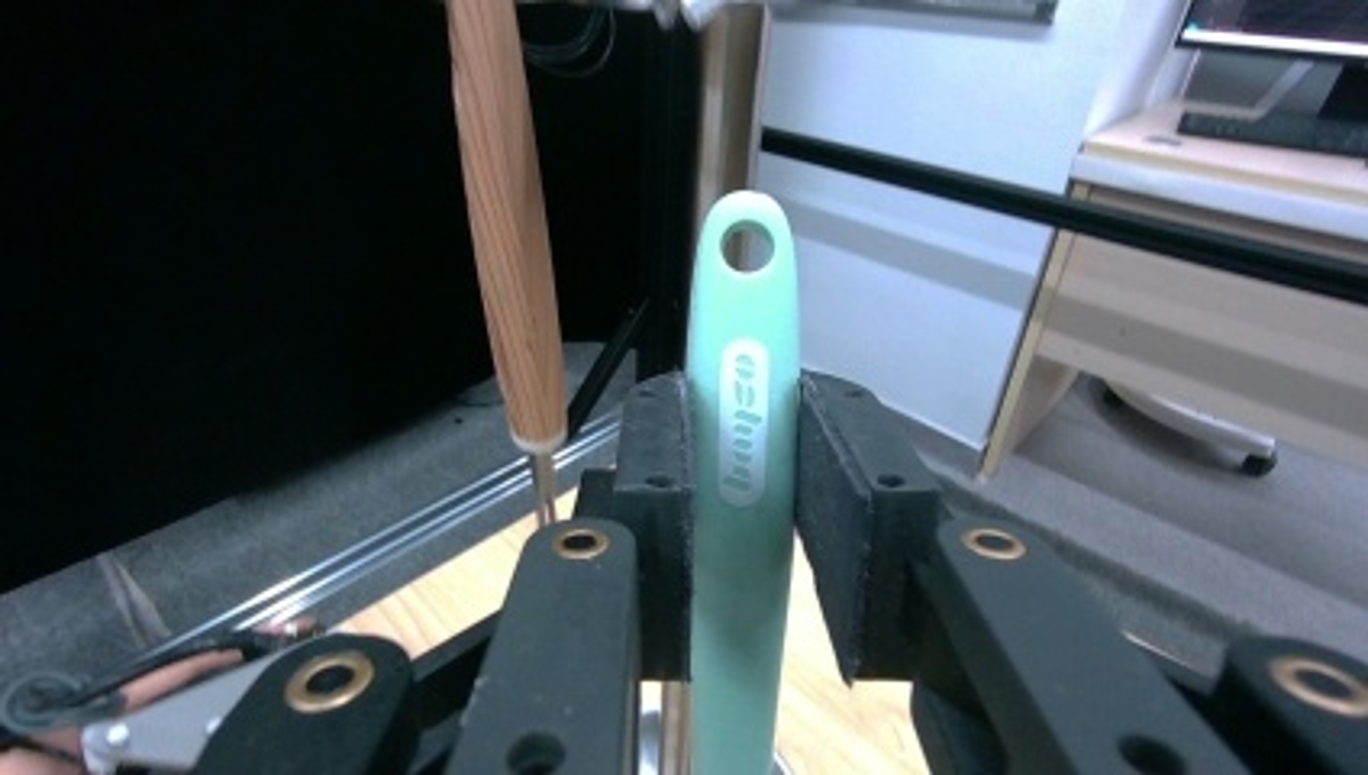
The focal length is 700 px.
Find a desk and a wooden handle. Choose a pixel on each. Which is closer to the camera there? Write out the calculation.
Desk: pixel (1227, 305), depth ≈ 116.2 cm
Wooden handle: pixel (501, 208), depth ≈ 15.6 cm
Comparison: 15.6 < 116.2
Closer to the camera: wooden handle
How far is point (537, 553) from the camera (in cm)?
6.8
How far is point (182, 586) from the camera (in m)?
1.269
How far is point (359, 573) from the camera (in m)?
1.332
